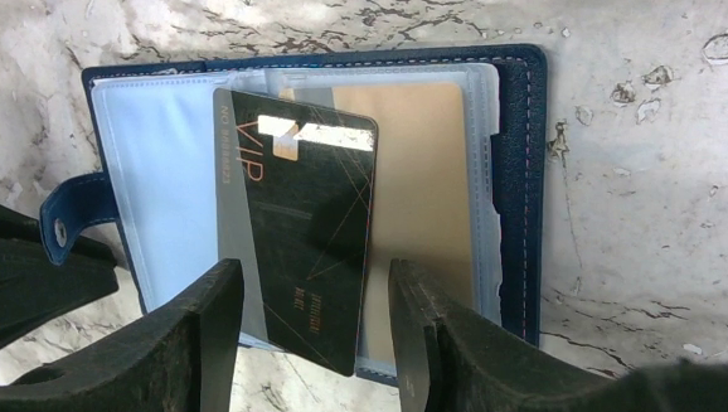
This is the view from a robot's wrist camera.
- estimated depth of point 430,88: 13.6 cm
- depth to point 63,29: 20.3 cm
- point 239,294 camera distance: 14.0 cm
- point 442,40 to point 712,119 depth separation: 2.1 cm
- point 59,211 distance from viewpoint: 18.4 cm
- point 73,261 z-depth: 20.9 cm
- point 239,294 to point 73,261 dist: 10.7 cm
